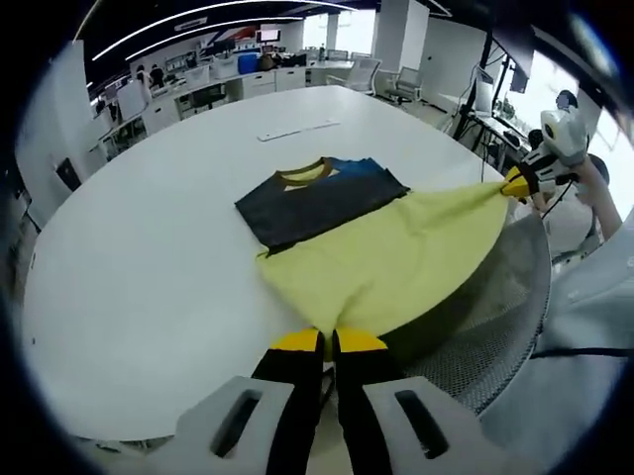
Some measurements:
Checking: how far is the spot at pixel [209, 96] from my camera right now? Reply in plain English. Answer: In this image, the depth of the spot at pixel [209, 96] is roughly 2.212 meters.
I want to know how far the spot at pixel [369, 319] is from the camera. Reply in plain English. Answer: The depth at the spot at pixel [369, 319] is 0.128 meters.
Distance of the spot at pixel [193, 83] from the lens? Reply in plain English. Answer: Along the camera's viewing axis, the spot at pixel [193, 83] is 1.399 meters out.
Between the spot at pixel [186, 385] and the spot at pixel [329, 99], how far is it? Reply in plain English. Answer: The actual distance between the spot at pixel [329, 99] and the spot at pixel [186, 385] is close to 1.145 meters.
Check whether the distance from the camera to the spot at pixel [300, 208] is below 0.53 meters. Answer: Yes.
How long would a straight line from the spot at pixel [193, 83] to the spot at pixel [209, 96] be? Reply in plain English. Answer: The segment joining the spot at pixel [193, 83] and the spot at pixel [209, 96] has a length of 1.006 meters.
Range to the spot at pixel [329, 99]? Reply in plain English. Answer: From the lens, the spot at pixel [329, 99] is about 0.871 meters away.
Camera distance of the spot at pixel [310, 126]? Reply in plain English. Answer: Judging by eye, the spot at pixel [310, 126] is 0.635 meters from the camera.
